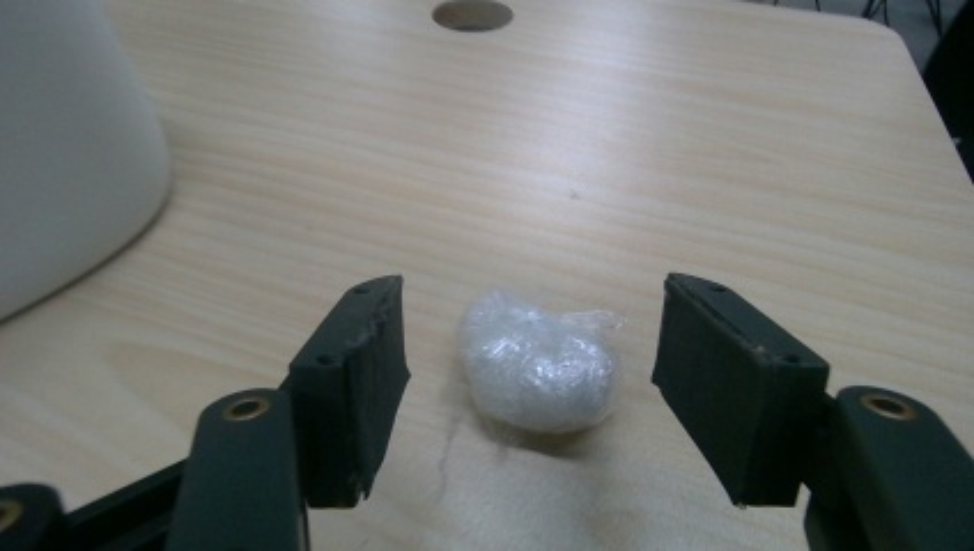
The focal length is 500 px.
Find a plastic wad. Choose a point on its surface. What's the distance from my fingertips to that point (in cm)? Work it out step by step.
Where the fingertips would meet: pixel (525, 304), depth ≈ 11.2 cm
Plastic wad: pixel (540, 366), depth ≈ 13.3 cm
Ahead = object depth − fingertip depth = 13.3 − 11.2 = 2.1 cm
Right of the fingertips ≈ 0.6 cm
Down from the fingertips ≈ 1.8 cm
Straight-line distance = √(ahead² + right² + down²) = √(2.1² + 0.6² + 1.8²) = 2.8 cm
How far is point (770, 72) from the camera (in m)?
0.264
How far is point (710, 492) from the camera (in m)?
0.128
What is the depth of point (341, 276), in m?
0.170
